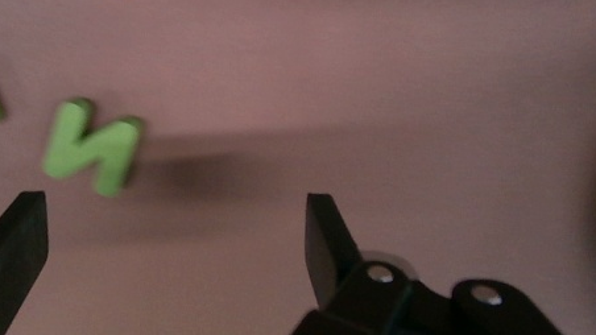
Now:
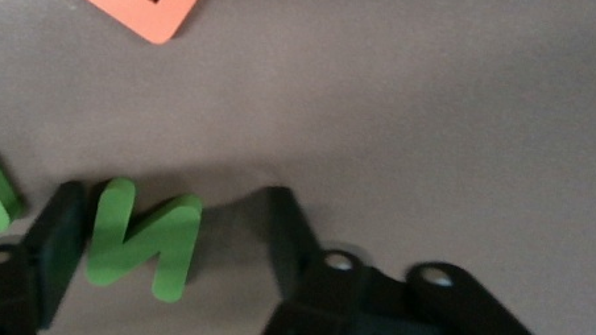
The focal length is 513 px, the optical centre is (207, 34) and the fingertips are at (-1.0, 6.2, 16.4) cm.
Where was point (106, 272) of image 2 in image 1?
[60, 168]
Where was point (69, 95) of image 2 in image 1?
[44, 28]
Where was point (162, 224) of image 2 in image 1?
[106, 135]
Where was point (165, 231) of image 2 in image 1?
[108, 141]
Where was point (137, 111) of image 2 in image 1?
[96, 46]
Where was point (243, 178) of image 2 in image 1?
[175, 108]
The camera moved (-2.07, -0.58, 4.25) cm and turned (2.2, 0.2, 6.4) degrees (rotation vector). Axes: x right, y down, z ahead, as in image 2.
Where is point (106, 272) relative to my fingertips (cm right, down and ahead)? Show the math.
Same point in image 1: (60, 168)
Lens distortion: small
Without the rotation = (60, 168) rotated by (-2.2, -0.2, -6.4) degrees = (74, 205)
Disparity in y = 205 - 272 = -67 px
Pixels from centre = 205 - 34 = 171 px
Depth = (focal length * move down - pixels from centre * move ahead) / disparity = (513 * (-0.58) - 171 * 4.25) / (-67) = (-297.54 - 726.75) / (-67) = -1024.29 / (-67) = 15.3 cm
Right of the camera = (x - centre x) * depth / focal length = (106 - 207) * 15.3 / 513 = -3.0 cm
Down from the camera = (y - centre y) * depth / focal length = (272 - 34) * 15.3 / 513 = 7.1 cm
From the fingertips = (right, down, depth) - fingertips = (-3.0, 7.1, 15.3) - (-1.0, 6.2, 16.4) = (-2.0, 0.9, -1.1) cm
Is that point where the fingertips would close? maybe
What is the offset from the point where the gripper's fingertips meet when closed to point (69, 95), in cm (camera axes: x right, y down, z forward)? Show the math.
Same point in image 1: (44, 28)
Lens distortion: small
Without the rotation = (44, 28) rotated by (-2.2, -0.2, -6.4) degrees = (43, 66)
Disparity in y = 66 - 95 = -29 px
Pixels from centre = 66 - 34 = 32 px
Depth = (focal length * move down - pixels from centre * move ahead) / disparity = (513 * (-0.58) - 32 * 4.25) / (-29) = (-297.54 - 136) / (-29) = -433.54 / (-29) = 14.9 cm
Right of the camera = (x - centre x) * depth / focal length = (69 - 207) * 14.9 / 513 = -4.0 cm
Down from the camera = (y - centre y) * depth / focal length = (95 - 34) * 14.9 / 513 = 1.8 cm
From the fingertips = (right, down, depth) - fingertips = (-4.0, 1.8, 14.9) - (-1.0, 6.2, 16.4) = (-3.0, -4.4, -1.5) cm
Is that point where the fingertips would close? no
